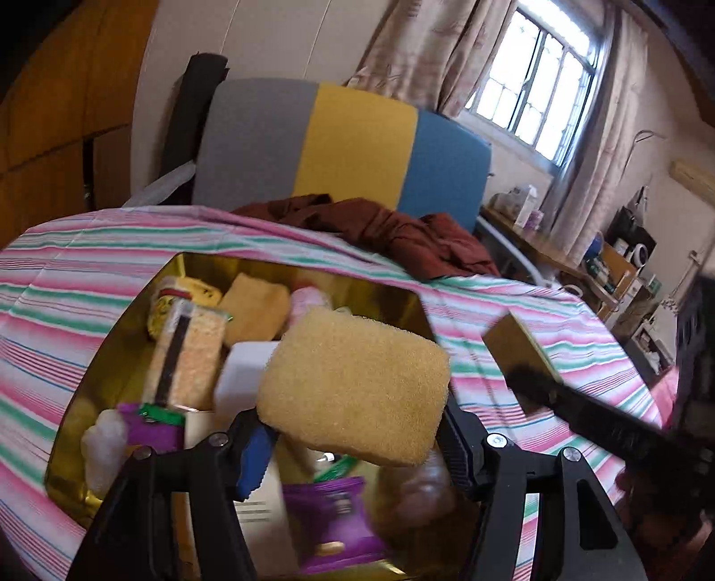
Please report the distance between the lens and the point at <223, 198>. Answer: 81.7 centimeters.
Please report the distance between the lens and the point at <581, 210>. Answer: 113.8 centimeters.
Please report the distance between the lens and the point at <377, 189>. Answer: 89.9 centimeters.
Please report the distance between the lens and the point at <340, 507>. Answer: 13.4 centimeters.
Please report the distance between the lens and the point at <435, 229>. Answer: 72.3 centimeters.
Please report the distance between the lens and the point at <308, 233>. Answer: 44.6 centimeters.
